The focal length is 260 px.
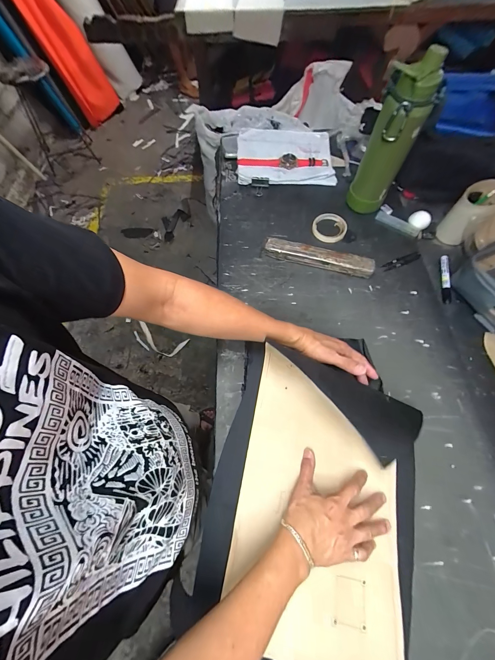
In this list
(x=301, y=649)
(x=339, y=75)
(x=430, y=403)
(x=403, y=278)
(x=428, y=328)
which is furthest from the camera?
(x=339, y=75)

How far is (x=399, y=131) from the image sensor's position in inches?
20.03

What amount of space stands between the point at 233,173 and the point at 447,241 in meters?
0.633

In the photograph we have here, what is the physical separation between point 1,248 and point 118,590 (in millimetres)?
302

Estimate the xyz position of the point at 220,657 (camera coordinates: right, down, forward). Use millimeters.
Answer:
(-28, 330, 259)

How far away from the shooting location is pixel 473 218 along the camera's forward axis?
57.6 centimetres

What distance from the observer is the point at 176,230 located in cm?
196.1

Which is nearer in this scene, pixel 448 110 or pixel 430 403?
pixel 430 403

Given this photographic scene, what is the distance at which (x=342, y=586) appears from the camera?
39.0 cm

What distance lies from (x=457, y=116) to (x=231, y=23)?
1676mm

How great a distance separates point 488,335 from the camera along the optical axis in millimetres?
575

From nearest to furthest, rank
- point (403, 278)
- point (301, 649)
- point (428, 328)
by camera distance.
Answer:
point (301, 649) → point (428, 328) → point (403, 278)

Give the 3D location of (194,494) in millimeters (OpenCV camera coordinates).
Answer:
(-71, 218, 340)

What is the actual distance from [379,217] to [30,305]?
76.7cm

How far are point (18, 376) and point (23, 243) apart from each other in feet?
0.360

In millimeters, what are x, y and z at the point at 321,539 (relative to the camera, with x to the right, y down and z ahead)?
(106, 298, 365)

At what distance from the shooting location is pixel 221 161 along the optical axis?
84.4 centimetres

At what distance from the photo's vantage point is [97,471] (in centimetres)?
23.3

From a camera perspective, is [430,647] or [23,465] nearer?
[23,465]

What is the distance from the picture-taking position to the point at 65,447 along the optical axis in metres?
0.217

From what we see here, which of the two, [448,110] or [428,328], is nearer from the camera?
[428,328]

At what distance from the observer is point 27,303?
21.0cm

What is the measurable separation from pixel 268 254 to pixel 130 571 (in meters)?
0.593
